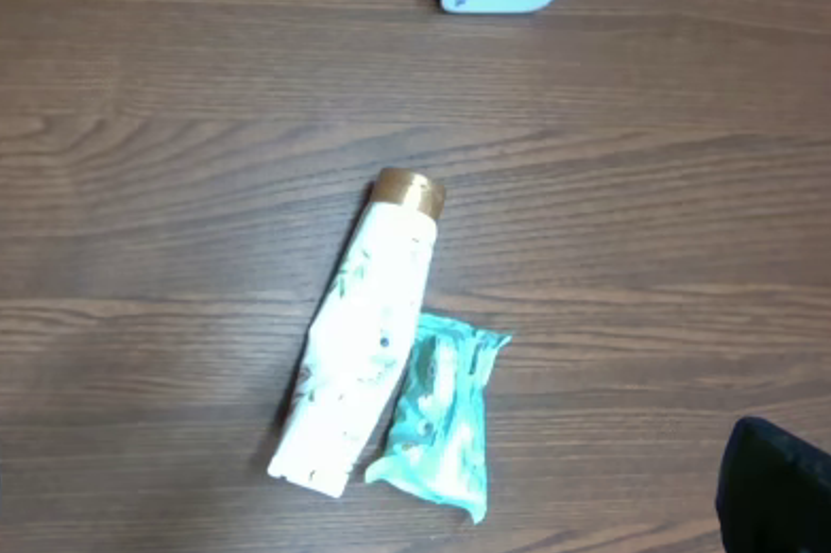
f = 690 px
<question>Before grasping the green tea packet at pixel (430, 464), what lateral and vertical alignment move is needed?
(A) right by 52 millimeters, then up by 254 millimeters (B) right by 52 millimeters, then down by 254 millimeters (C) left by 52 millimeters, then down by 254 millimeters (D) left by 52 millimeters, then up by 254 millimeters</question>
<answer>(B)</answer>
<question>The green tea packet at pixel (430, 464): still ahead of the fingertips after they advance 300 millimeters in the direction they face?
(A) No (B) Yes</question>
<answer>(A)</answer>
